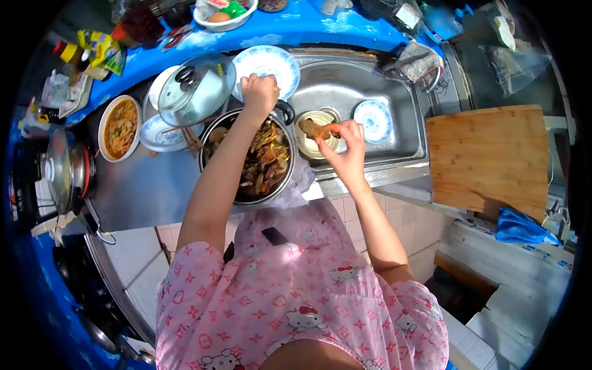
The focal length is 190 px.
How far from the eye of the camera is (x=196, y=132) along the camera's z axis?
451mm

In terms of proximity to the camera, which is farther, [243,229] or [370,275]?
[243,229]

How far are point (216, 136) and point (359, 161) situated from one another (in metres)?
0.33

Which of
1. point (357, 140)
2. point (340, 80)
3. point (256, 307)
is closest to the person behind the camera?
point (256, 307)

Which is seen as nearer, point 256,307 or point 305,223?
point 256,307

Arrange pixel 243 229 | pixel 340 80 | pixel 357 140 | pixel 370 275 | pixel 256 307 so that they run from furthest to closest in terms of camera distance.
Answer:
1. pixel 340 80
2. pixel 243 229
3. pixel 357 140
4. pixel 370 275
5. pixel 256 307

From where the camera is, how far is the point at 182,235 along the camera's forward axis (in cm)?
25.0

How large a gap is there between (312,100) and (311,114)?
109 mm

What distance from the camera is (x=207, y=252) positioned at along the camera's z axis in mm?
236

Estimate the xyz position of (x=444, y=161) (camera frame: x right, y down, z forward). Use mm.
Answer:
(589, -111, 551)

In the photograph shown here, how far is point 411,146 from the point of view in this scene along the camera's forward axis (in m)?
0.74

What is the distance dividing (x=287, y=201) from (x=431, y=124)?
0.65 m

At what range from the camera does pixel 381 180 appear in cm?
62.0

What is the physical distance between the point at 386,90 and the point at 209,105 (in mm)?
708

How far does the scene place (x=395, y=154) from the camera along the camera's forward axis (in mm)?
732

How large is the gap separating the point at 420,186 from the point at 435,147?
34.3 cm

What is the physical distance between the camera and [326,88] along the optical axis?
0.71 metres

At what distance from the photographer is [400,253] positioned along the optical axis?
13.02 inches

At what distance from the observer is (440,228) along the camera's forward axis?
1.70 m

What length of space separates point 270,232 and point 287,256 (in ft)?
0.41

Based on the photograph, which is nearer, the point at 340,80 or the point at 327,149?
the point at 327,149

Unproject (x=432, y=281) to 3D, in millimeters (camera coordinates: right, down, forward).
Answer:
(1788, 1163, 1707)

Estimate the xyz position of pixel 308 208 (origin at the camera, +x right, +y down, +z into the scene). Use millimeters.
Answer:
(47, 56, 576)
